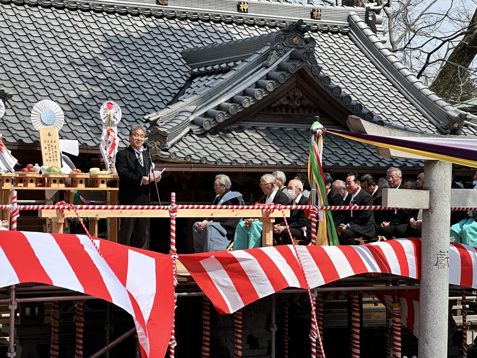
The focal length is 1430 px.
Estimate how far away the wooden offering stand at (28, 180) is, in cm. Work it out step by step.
Endpoints: (14, 179), (45, 179)
Real size: about 36.7 cm
Size in the image = 45 - 14 = 31 px
Depth = focal length * real size / size in the image = 1430 * 36.7 / 31 = 1692.9 cm
